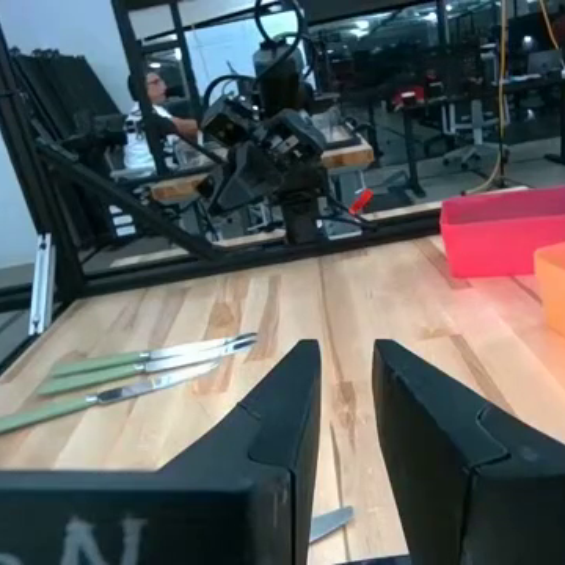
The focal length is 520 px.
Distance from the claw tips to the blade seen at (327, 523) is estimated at 23 centimeters.
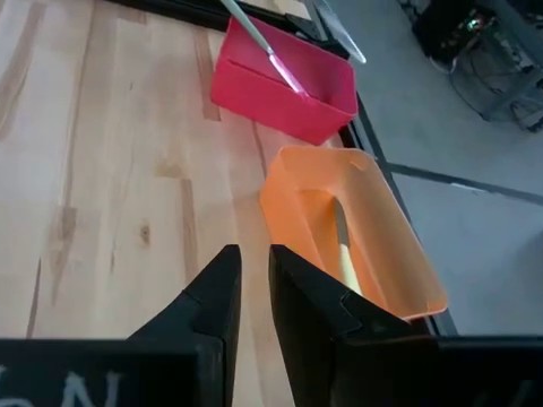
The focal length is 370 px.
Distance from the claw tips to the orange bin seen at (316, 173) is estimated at 33 centimeters.
